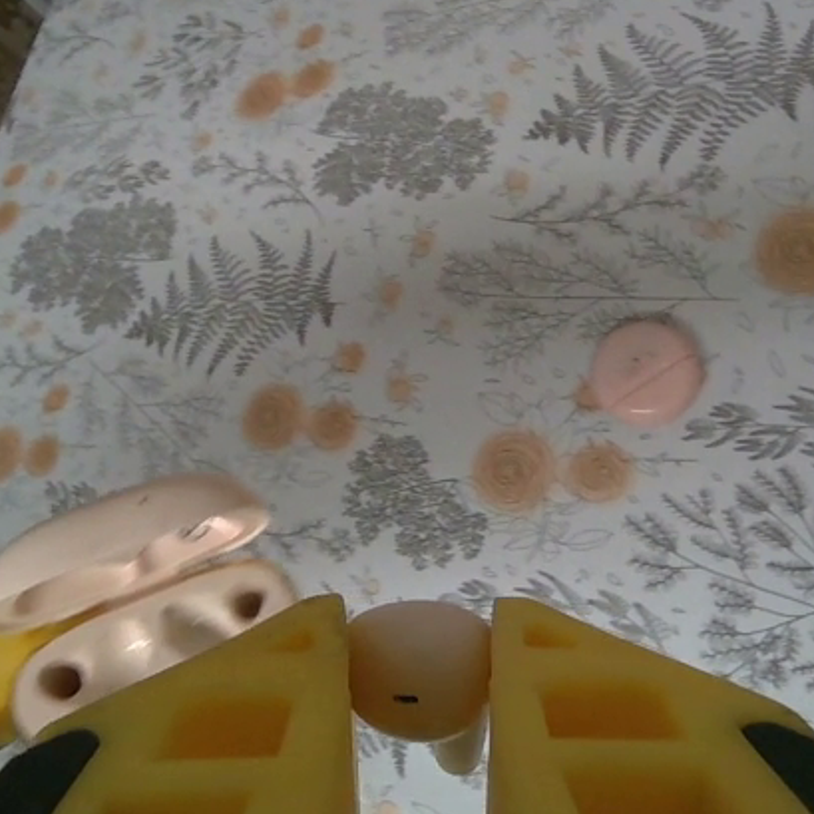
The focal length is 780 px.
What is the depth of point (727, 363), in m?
0.360
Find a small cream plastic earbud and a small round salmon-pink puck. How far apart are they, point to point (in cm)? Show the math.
Small cream plastic earbud: pixel (416, 651), depth ≈ 8.5 cm
Small round salmon-pink puck: pixel (647, 365), depth ≈ 35.3 cm
Difference in the image plane ≈ 11.1 cm
Depth difference = 35.3 - 8.5 = 26.8 cm
Total distance = √(difference in the image plane² + depth difference²) = √(11.1² + 26.8²) = 29.0 cm
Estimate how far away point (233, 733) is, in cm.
7.3
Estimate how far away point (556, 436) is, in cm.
38.0
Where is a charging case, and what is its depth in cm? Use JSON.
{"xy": [130, 568], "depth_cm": 14.2}
